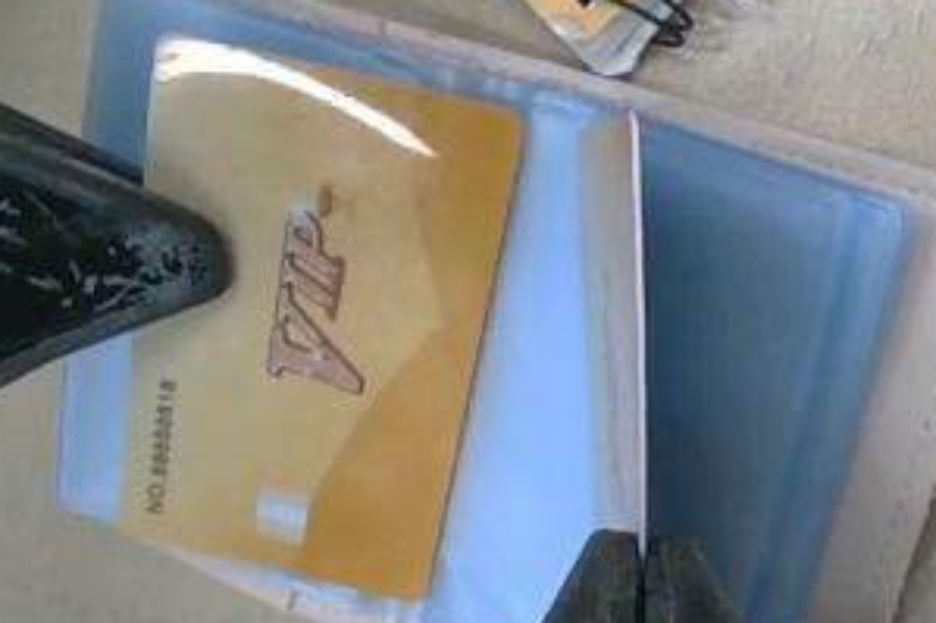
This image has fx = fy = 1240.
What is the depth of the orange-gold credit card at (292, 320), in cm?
20.7
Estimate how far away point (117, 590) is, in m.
0.25
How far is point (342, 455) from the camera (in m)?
0.20
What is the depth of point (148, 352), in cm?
20.3
